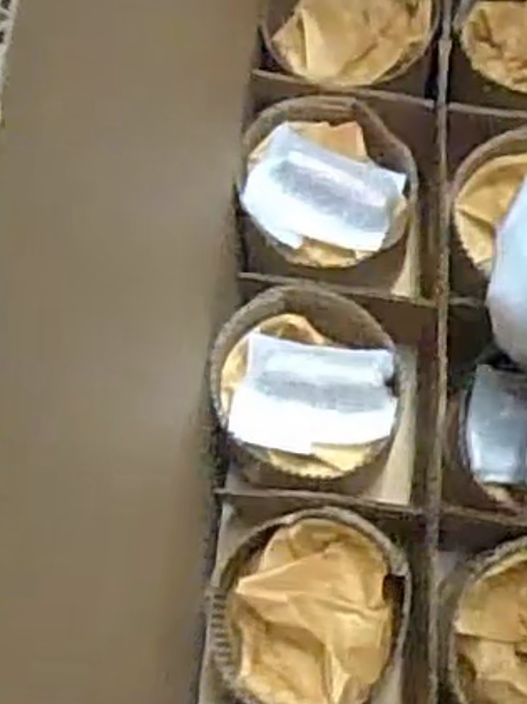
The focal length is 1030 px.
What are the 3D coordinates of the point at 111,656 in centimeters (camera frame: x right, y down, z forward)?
(-7.6, 15.3, 51.2)

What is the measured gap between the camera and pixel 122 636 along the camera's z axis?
0.515 m

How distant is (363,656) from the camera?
1.403 ft

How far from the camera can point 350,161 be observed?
491 mm

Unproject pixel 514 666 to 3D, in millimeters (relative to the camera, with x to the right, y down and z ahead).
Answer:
(106, 133, 424)

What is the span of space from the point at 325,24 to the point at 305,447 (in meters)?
0.213

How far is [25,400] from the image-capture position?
51.1 centimetres

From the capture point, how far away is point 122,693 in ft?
1.665

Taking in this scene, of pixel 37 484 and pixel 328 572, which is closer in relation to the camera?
pixel 328 572

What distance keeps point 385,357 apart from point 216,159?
14.3 centimetres

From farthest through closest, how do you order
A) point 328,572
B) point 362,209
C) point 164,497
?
1. point 164,497
2. point 362,209
3. point 328,572

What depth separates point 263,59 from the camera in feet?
1.676

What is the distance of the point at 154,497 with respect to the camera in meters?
0.531

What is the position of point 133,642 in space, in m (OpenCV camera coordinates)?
(-0.066, 0.147, 0.515)

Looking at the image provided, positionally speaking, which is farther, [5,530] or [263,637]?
[5,530]

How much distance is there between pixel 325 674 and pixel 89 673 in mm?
141

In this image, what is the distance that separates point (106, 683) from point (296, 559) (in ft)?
0.456

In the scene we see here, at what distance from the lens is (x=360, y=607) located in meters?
0.430

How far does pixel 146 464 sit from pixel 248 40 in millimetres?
218

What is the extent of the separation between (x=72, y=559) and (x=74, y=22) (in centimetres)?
25.9

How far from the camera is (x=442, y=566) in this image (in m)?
0.487

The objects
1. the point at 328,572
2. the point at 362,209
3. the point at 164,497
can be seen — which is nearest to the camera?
the point at 328,572
